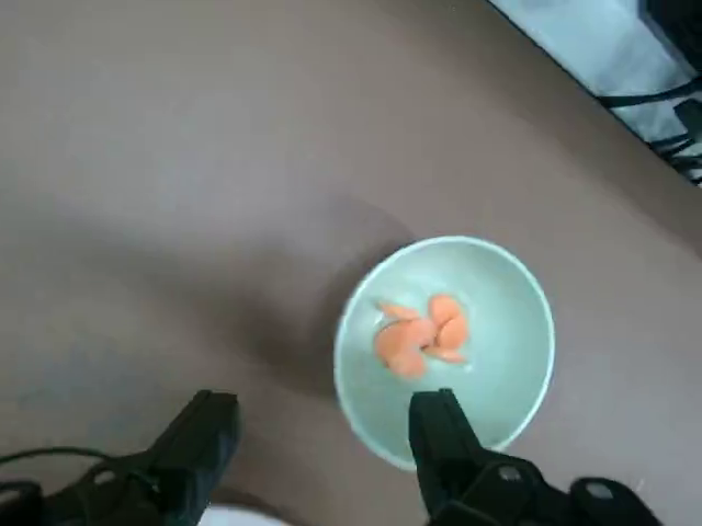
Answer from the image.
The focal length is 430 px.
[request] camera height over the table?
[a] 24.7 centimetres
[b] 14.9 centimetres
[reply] [a] 24.7 centimetres
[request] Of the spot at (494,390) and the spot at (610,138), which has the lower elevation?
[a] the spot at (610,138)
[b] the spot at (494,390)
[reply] [a] the spot at (610,138)
